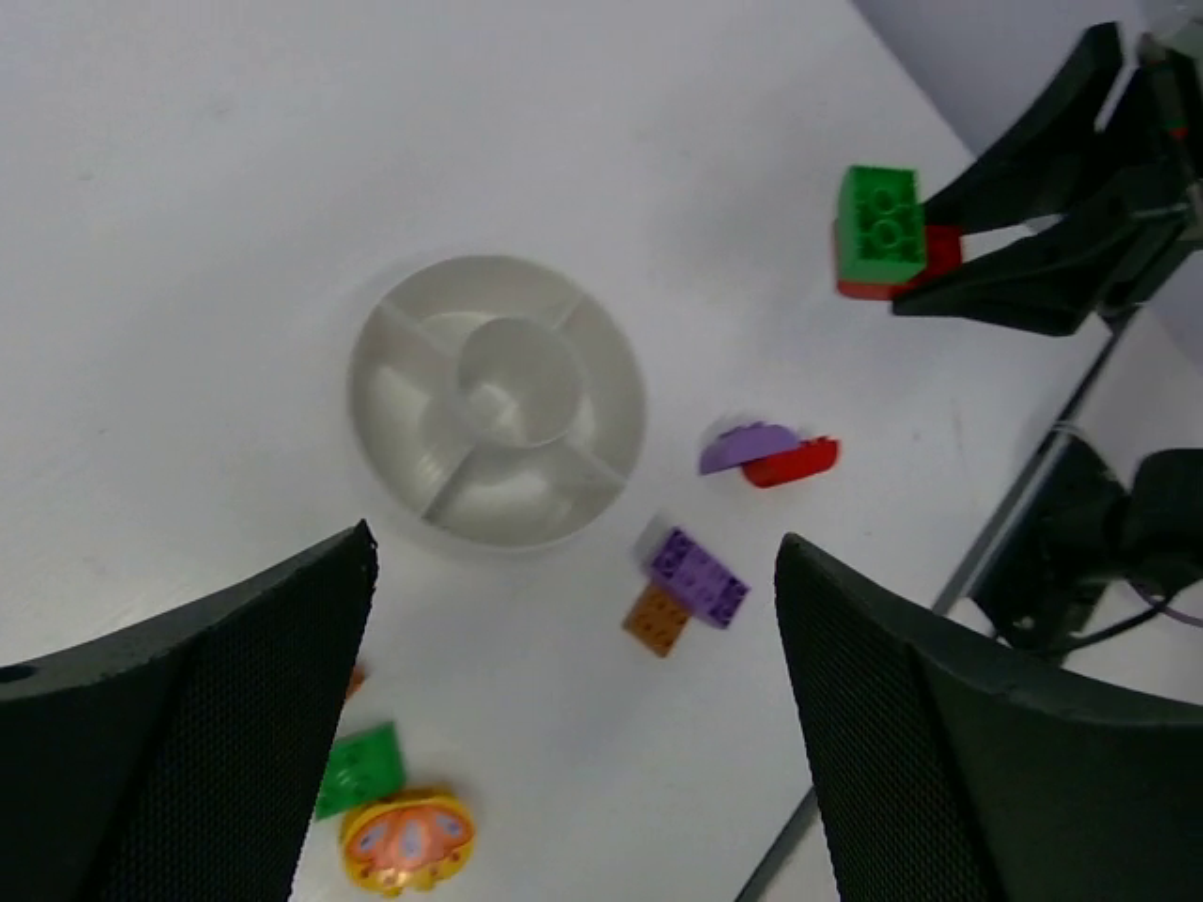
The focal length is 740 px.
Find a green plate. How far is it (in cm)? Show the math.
Location: (359, 769)
Edge pixels: (342, 737), (366, 802)
Span in the image = √((366 - 342)² + (802 - 737)²) = 69 px
Real span ≈ 3.3 cm
Distance = focal length × real span / span in the image = 740 × 3.3 / 69 = 35.4 cm
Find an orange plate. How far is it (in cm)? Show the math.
Location: (656, 617)
Edge pixels: (633, 605), (680, 636)
Span in the image = √((680 - 633)² + (636 - 605)²) = 56 px
Real span ≈ 3.5 cm
Distance = focal length × real span / span in the image = 740 × 3.5 / 56 = 46.2 cm
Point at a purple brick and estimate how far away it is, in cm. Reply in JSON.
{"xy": [700, 577], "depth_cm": 44.3}
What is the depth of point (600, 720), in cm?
43.0
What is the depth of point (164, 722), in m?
0.08
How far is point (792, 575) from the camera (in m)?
0.14
